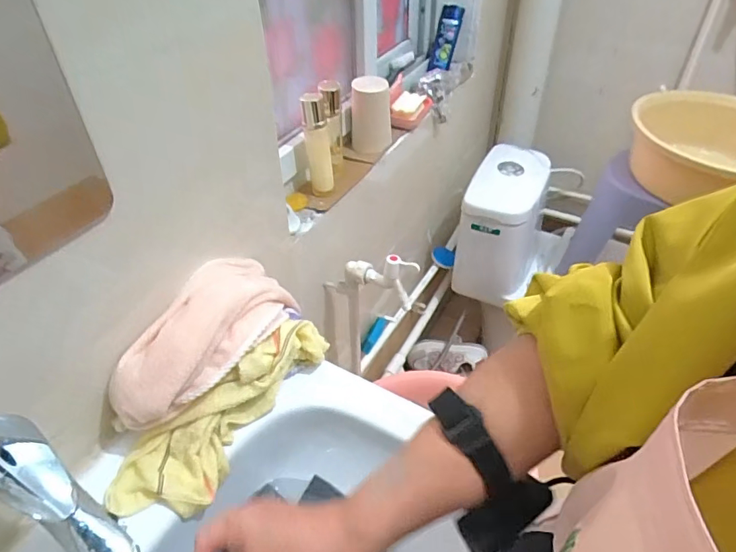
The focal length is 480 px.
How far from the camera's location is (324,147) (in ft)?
2.72

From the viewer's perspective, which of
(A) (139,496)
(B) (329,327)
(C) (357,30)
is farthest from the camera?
(B) (329,327)

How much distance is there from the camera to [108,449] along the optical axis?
1.736ft

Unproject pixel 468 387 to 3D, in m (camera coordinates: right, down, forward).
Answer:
(0.070, 0.077, 0.335)

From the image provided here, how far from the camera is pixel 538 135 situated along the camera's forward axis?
162.3 cm

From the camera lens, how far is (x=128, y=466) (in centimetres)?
51.3

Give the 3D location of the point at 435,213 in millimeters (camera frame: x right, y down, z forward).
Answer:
(224, -206, 1603)

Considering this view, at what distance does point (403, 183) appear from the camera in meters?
1.42

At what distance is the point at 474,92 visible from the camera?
1.42 m

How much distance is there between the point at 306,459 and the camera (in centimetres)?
61.4

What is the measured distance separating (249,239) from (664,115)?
3.217 feet

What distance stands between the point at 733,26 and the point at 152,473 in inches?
66.41

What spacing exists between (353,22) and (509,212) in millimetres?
581

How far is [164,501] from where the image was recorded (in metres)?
0.49

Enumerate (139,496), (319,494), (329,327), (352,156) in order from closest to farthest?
(139,496), (319,494), (352,156), (329,327)

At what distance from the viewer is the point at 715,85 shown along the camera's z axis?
1418 millimetres

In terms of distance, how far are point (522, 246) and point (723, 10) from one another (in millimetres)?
793

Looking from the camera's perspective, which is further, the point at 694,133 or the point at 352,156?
the point at 694,133

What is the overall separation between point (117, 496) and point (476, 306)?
1.27 meters

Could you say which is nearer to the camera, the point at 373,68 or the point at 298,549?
the point at 298,549

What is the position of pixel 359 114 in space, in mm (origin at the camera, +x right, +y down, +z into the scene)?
(-16, -313, 941)

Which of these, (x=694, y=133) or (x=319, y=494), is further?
(x=694, y=133)

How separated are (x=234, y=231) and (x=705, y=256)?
0.81 m
